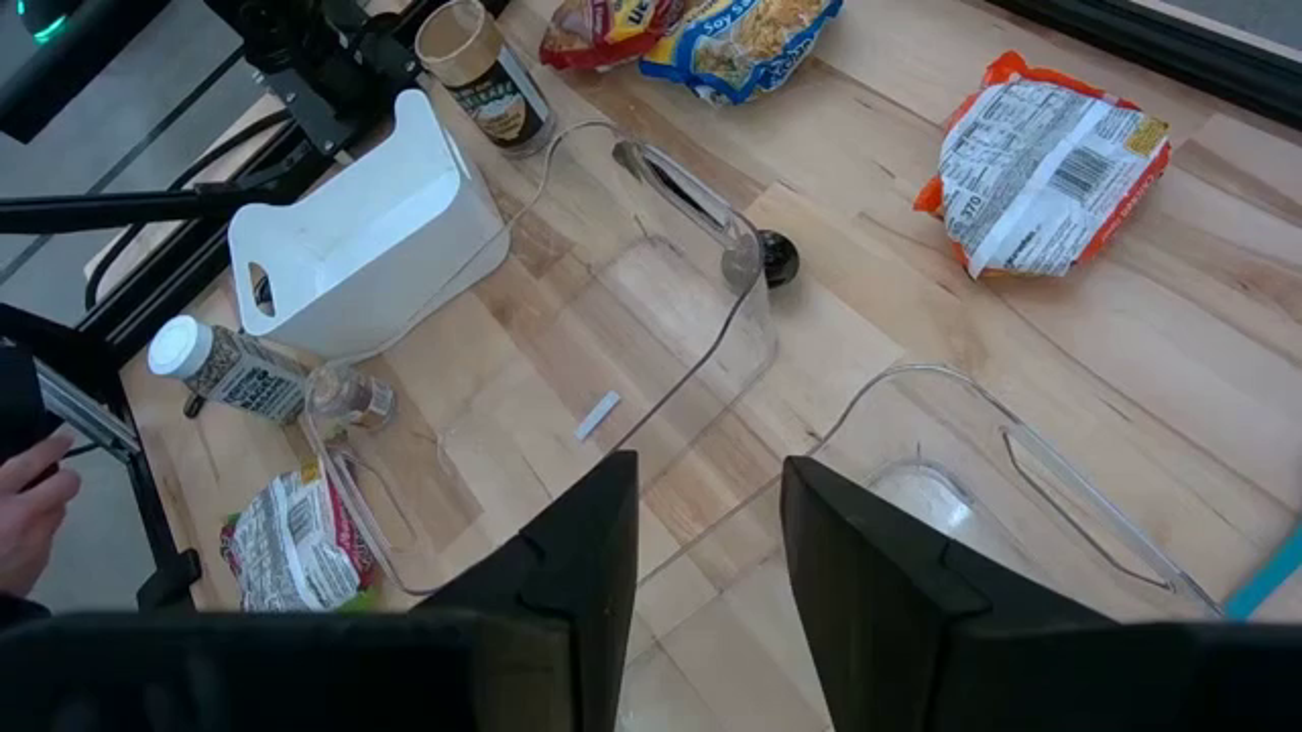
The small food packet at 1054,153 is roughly 4.3 in across.
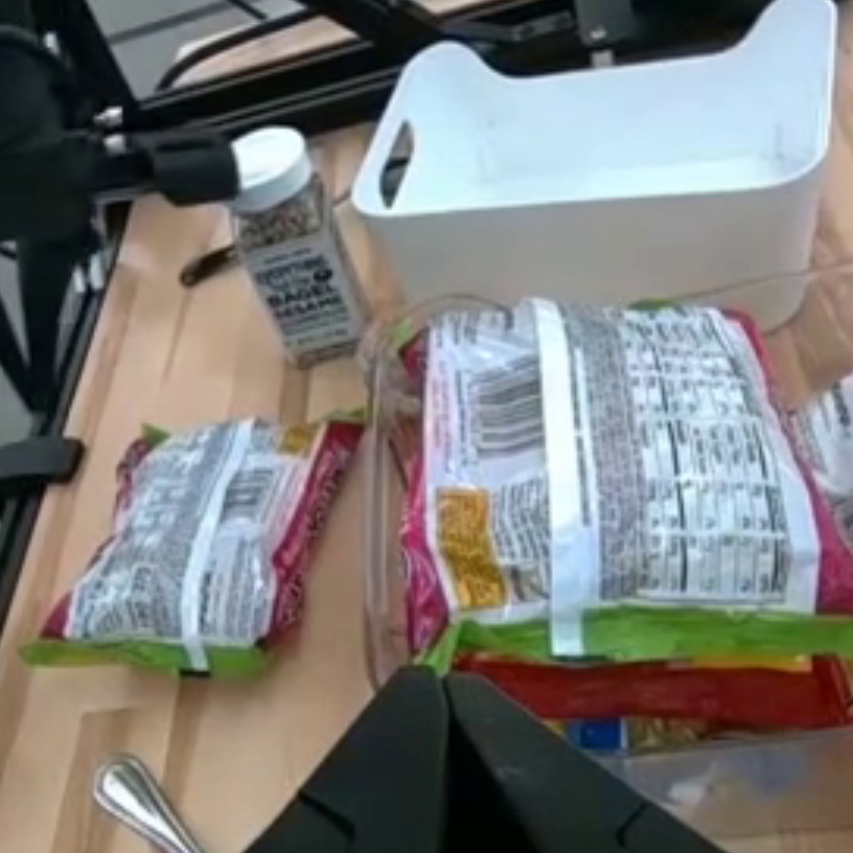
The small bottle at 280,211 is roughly 1.8 in across.
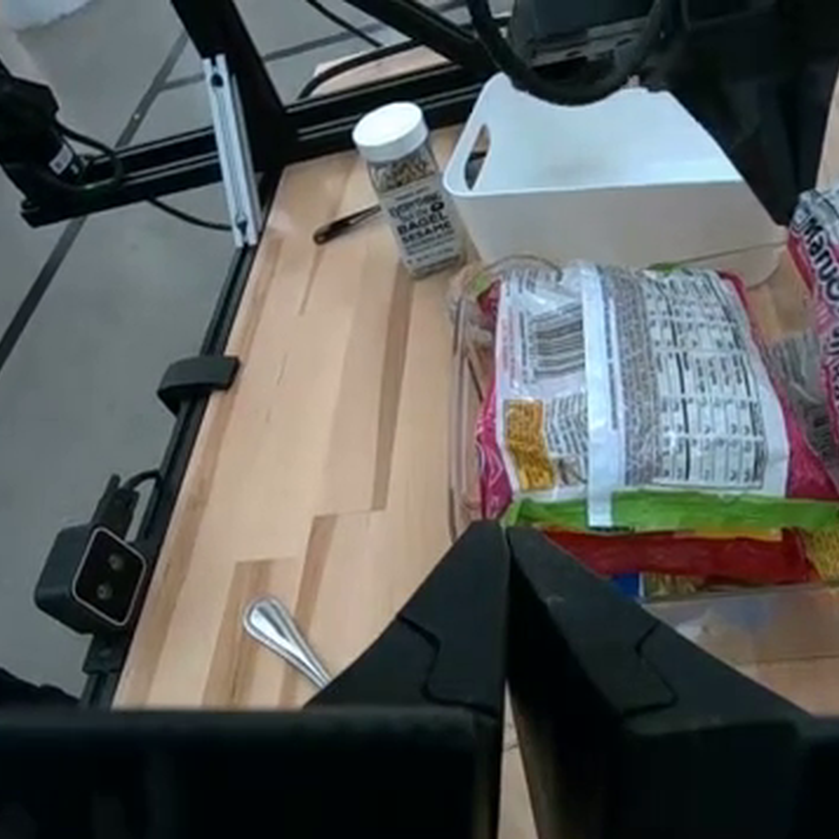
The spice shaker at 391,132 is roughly 1.6 in across.
